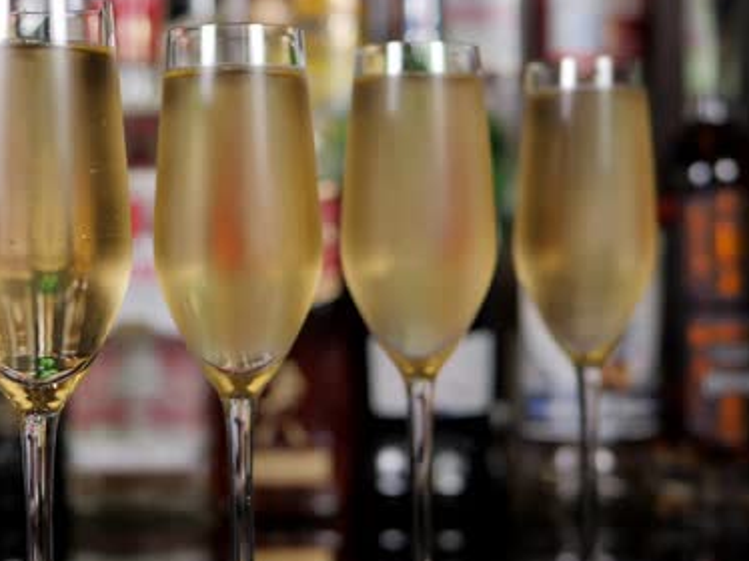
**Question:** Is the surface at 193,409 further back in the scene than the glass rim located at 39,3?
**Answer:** Yes.

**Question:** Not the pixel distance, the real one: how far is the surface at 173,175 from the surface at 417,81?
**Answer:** 11.3 centimetres.

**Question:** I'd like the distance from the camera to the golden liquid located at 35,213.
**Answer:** 75.6 centimetres.

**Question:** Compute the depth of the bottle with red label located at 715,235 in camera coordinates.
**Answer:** 108.5 centimetres.

